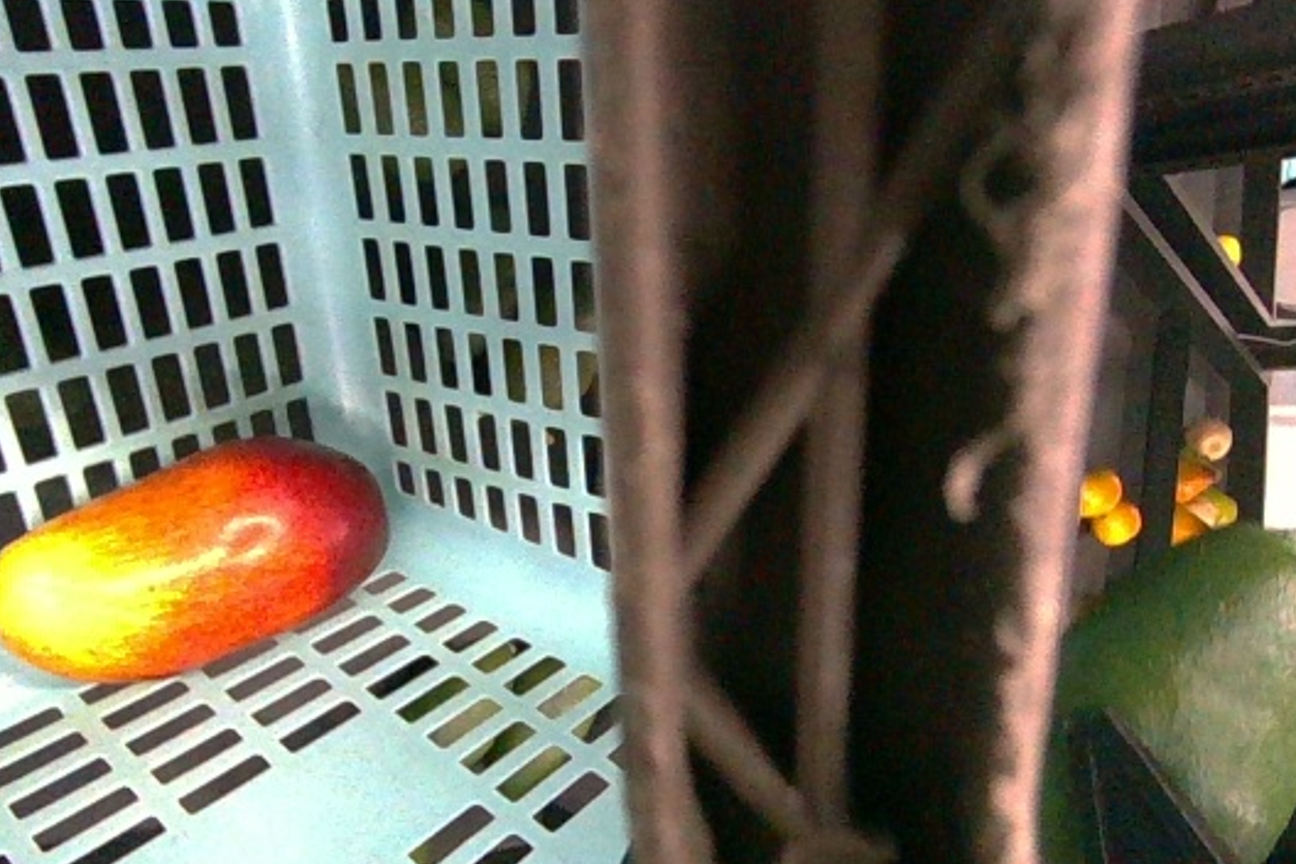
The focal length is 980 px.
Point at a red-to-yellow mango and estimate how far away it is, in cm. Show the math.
Pixel: (182, 558)
Edges: (150, 475), (225, 654)
Span in the image = √((225 − 150)² + (654 − 475)²) = 194 px
Real span ≈ 5.7 cm
Depth = focal length × real span ÷ span in the image = 980 × 5.7 ÷ 194 = 28.8 cm
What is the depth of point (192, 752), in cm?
27.1
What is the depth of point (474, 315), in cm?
29.9
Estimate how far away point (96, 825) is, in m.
0.246
